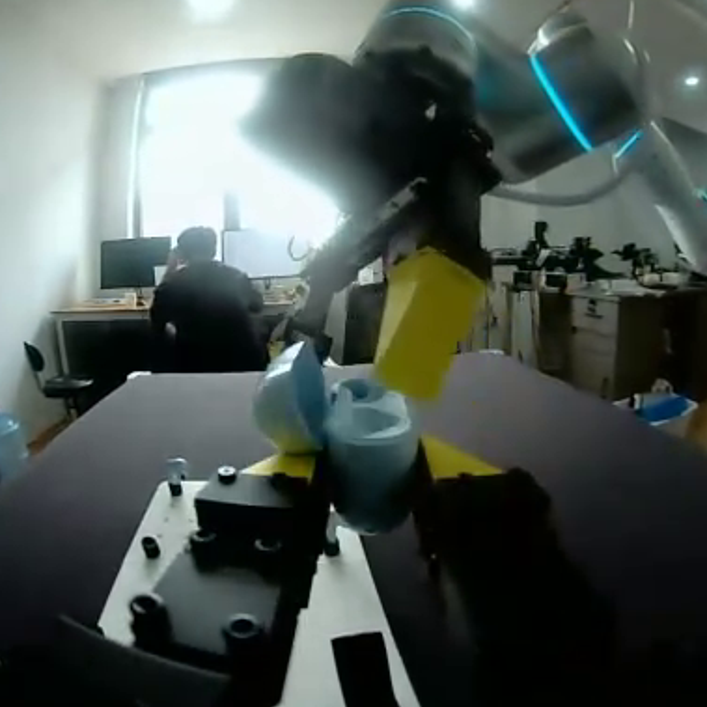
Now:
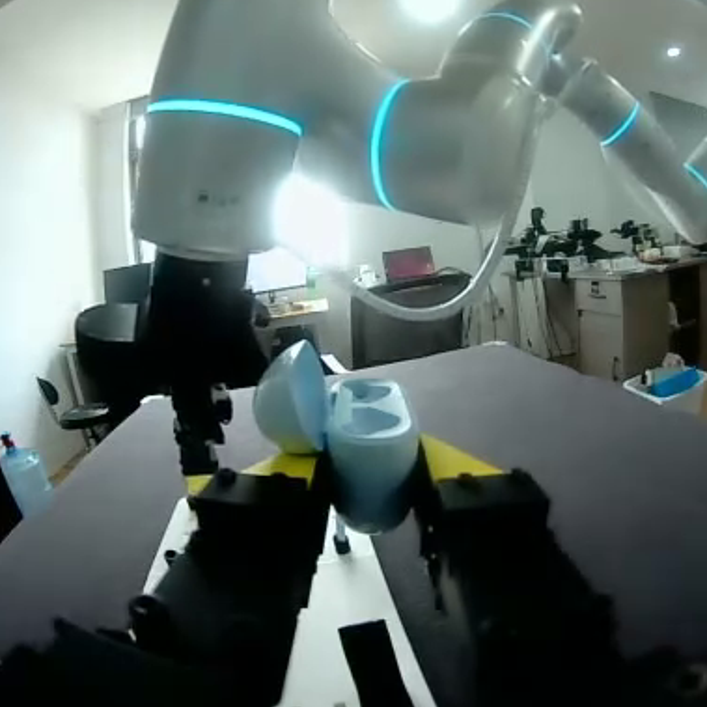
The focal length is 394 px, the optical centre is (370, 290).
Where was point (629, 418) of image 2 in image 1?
[628, 436]
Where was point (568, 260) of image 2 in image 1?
[567, 276]
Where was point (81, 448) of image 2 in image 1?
[62, 418]
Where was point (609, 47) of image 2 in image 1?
hidden
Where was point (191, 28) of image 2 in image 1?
moved
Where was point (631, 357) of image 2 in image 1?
[621, 379]
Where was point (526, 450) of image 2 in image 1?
[525, 455]
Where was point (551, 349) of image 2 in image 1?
[541, 364]
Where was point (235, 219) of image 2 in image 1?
moved
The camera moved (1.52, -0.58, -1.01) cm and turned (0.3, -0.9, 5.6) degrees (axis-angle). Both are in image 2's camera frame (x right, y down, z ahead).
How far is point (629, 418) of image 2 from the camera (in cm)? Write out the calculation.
In image 1: (628, 436)
Lens distortion: too large to triangulate
Estimated depth ≈ 32.5 cm
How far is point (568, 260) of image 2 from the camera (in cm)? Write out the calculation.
In image 1: (567, 276)
Lens distortion: too large to triangulate
Estimated depth ≈ 187.7 cm
